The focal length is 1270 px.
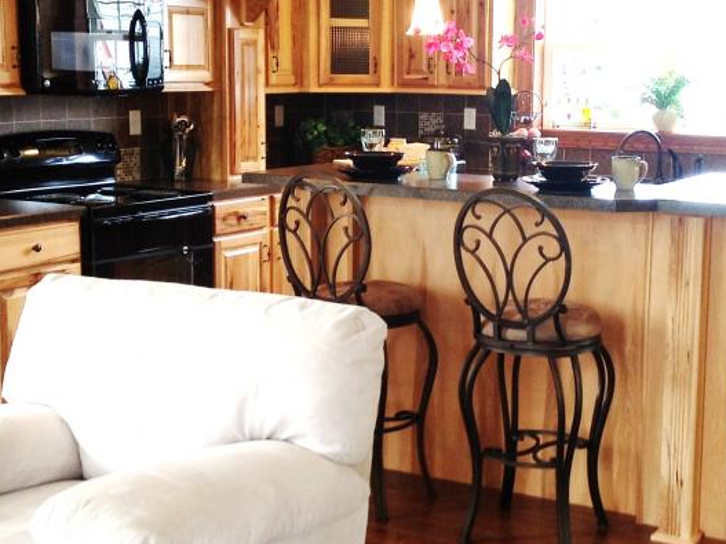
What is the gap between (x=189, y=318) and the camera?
117 inches

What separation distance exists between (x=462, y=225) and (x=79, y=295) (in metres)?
1.10

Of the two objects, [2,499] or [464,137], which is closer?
[2,499]

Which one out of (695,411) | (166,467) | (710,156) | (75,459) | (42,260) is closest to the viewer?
(166,467)

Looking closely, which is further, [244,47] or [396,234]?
[244,47]

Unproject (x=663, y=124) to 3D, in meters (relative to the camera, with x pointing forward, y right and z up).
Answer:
(6.08, 1.46, 0.72)

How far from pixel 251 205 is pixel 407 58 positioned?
1.27 m

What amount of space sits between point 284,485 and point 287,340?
0.35m

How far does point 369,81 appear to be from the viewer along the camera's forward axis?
6.64 meters

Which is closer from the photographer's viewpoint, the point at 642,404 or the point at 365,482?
the point at 365,482

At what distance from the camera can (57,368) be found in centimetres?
314

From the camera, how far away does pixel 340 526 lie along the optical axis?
9.29 ft

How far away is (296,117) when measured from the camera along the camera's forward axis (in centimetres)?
706

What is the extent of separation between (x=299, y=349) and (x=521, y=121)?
3875 millimetres

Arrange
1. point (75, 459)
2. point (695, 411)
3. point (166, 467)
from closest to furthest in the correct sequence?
point (166, 467) → point (75, 459) → point (695, 411)

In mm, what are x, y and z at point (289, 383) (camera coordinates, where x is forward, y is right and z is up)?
(2786, -157, -243)

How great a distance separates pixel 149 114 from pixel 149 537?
4.21 m

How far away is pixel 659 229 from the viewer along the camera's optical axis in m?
3.70

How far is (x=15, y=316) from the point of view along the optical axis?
493cm

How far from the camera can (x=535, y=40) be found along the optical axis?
640 centimetres

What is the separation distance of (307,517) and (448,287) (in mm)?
1668

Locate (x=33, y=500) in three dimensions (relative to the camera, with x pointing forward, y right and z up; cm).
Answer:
(287, -72, -50)

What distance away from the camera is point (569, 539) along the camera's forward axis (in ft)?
11.9
